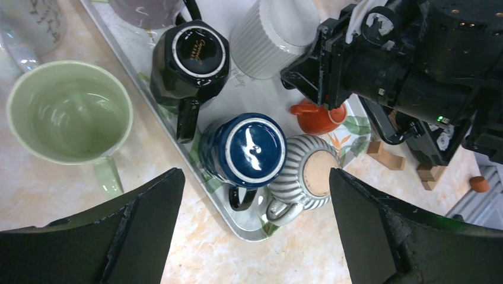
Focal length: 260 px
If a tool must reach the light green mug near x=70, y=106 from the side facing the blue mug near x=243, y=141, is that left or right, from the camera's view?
right

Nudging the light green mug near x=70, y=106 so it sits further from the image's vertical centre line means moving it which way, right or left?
left

